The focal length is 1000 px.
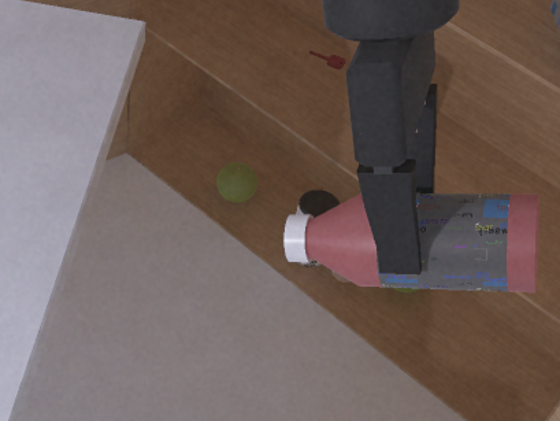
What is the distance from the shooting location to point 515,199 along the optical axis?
1.914 feet

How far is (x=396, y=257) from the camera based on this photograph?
1.896ft

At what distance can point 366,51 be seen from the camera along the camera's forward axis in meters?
0.509

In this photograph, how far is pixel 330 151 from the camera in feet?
4.593

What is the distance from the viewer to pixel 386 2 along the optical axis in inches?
19.76

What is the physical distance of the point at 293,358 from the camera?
152.5 centimetres

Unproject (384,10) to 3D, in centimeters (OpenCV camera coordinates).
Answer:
(5.1, -9.8, 50.4)

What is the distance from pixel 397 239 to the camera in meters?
0.567

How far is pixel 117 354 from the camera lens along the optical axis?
148.6 cm

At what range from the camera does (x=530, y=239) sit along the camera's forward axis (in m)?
0.567
